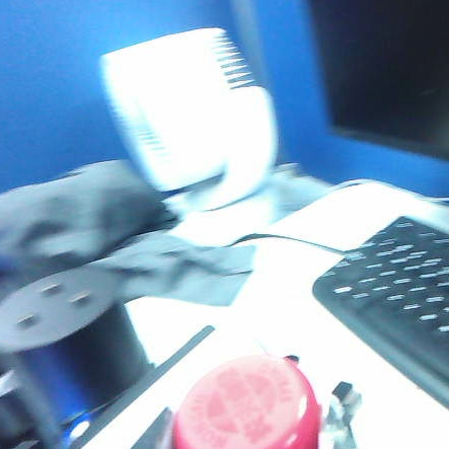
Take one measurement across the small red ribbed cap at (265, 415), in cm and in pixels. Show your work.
True size ≈ 2.9 cm
Opposite edges: (175, 415), (320, 415)
Apparent size = 320 − 175 = 145 px
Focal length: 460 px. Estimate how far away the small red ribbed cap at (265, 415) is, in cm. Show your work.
Depth = focal length × true size / apparent size = 460 × 2.9 / 145 = 9.2 cm
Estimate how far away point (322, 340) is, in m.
0.429
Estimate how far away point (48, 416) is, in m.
0.215
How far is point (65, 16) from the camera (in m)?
0.644
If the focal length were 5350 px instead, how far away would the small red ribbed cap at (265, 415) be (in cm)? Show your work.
Depth = focal length × true size / apparent size = 5350 × 2.9 / 145 = 107.0 cm
